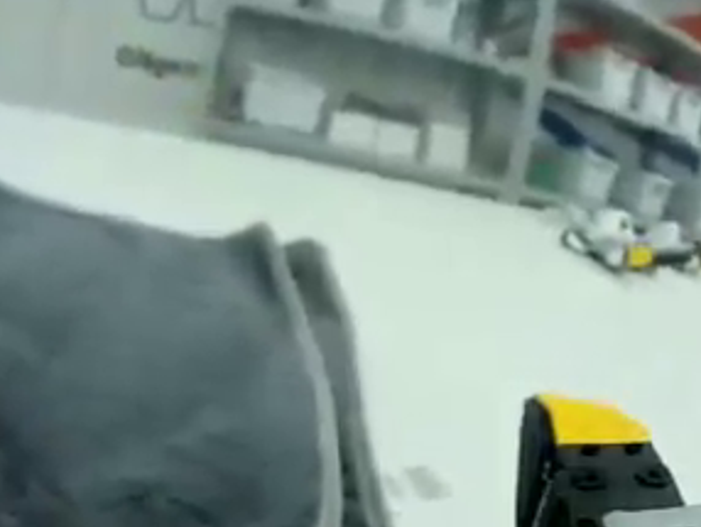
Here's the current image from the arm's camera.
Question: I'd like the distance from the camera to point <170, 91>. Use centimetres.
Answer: 253.6 centimetres.

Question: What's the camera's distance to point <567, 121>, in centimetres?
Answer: 309.6 centimetres.

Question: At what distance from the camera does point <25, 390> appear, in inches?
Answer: 7.2 inches.

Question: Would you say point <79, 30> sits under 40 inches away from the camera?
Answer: No.

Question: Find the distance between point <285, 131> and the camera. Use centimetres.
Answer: 235.2 centimetres.

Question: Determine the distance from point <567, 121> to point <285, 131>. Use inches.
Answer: 74.9 inches.

